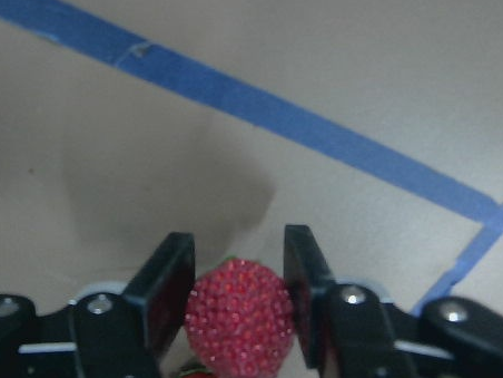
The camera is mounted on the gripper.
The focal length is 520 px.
A grasp on the strawberry seen at x=239, y=318 requires a jaw opening of about 29 mm.
